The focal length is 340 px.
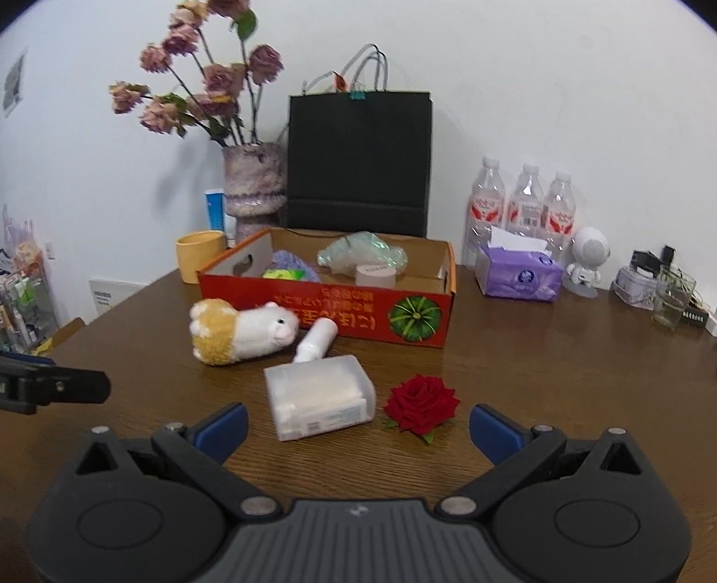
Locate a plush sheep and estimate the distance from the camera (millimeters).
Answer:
(241, 332), 340 millimeters

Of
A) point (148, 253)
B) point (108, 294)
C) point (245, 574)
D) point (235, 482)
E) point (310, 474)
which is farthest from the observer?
point (108, 294)

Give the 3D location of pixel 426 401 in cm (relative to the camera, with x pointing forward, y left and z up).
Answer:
(26.9, -5.6, -9.0)

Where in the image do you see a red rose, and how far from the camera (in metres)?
(422, 403), 0.267 metres

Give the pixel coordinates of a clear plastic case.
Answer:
(319, 396)

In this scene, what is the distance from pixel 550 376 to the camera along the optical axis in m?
0.339

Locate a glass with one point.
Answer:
(671, 297)

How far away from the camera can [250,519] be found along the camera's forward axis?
0.048 metres

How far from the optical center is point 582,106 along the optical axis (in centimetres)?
49.0

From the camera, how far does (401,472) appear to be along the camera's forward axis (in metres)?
0.232

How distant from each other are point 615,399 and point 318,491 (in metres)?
0.335

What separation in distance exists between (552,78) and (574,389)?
1.885 feet

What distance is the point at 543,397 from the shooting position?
0.308m

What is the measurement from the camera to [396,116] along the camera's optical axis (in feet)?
1.655

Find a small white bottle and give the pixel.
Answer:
(316, 343)

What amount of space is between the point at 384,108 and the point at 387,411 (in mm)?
468

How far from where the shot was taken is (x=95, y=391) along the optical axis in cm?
14.6

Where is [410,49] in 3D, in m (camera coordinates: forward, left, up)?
(0.545, -0.101, 0.485)

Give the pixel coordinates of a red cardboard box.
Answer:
[329, 312]

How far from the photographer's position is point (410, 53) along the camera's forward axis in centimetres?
54.9

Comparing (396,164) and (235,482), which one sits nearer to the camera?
(235,482)

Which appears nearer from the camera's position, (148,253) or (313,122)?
(313,122)
